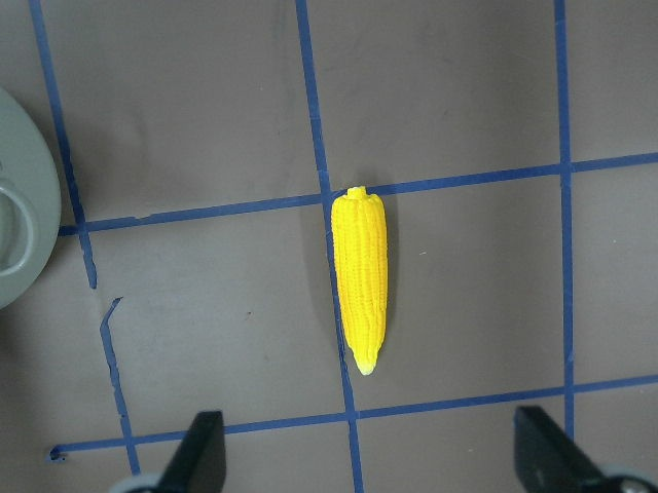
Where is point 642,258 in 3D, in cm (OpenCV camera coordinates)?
(31.9, 1.0, 48.6)

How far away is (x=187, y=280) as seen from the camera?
0.485 meters

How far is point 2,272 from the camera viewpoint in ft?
1.184

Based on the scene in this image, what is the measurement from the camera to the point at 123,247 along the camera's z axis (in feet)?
1.564

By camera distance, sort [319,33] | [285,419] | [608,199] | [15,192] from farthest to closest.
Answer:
[285,419], [608,199], [319,33], [15,192]

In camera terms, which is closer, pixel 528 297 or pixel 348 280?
pixel 348 280

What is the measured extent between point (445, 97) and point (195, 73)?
9.29 inches

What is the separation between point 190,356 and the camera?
1.643 feet

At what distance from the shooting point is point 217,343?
0.498 metres

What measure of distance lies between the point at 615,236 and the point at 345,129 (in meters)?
0.293

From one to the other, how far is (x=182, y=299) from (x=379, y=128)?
0.858ft

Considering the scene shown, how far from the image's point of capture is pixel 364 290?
44.7 centimetres

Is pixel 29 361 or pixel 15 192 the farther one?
pixel 29 361

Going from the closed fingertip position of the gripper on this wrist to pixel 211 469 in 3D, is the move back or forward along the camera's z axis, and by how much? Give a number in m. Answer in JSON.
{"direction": "back", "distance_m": 0.029}

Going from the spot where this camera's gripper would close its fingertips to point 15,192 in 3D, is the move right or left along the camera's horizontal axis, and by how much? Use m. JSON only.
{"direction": "left", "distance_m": 0.239}

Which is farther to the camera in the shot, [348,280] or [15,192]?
[348,280]

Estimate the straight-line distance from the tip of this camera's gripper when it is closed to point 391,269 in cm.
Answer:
33.1

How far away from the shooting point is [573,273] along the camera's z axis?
489 mm

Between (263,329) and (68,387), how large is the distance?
21.9cm

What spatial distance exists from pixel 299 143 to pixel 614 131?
30.5 cm

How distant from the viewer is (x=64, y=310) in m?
0.489

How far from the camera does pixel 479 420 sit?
520mm

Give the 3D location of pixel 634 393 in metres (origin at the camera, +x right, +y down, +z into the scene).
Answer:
(0.331, 0.159, 0.516)

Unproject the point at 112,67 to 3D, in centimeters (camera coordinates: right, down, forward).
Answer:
(-20.3, -16.9, 44.3)

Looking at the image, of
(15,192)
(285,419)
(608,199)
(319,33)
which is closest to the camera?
(15,192)

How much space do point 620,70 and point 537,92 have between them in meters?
0.081

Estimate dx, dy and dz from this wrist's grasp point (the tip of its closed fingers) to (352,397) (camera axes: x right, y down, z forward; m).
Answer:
(0.011, 0.103, 0.352)
